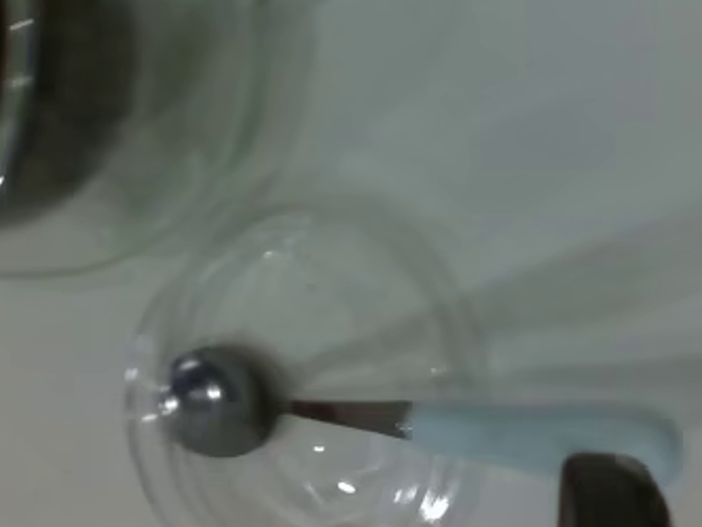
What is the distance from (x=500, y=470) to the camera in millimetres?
266

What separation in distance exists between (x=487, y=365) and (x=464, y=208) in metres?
0.03

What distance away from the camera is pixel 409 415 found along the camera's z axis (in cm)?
27.7

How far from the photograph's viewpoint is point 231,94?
0.29 meters

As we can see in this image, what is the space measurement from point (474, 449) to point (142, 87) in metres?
0.10

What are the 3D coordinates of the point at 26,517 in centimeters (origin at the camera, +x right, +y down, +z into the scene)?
(-8.7, 6.8, 35.0)

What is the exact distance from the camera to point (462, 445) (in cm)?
27.0

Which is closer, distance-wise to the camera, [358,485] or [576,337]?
[576,337]

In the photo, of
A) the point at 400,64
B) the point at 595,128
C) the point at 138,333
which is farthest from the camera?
the point at 138,333

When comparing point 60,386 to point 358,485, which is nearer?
point 358,485

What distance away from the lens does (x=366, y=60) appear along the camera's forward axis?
10.97 inches

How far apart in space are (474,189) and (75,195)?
8.6 cm

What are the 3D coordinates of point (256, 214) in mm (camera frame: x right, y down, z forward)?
(-22, -11, 297)

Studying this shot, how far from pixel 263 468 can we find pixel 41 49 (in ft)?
0.38

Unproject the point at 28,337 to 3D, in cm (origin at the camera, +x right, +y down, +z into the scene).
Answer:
(-8.6, 2.0, 34.6)

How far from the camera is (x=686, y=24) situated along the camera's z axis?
23.8 cm

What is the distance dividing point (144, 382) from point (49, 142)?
92 mm

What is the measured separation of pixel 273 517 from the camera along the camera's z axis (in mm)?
300

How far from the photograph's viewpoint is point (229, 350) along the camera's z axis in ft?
1.00

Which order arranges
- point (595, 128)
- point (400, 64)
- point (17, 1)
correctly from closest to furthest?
point (17, 1) < point (595, 128) < point (400, 64)

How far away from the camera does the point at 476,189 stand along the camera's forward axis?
0.870ft

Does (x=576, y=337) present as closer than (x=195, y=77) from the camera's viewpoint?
Yes

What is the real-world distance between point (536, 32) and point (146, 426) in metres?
0.14
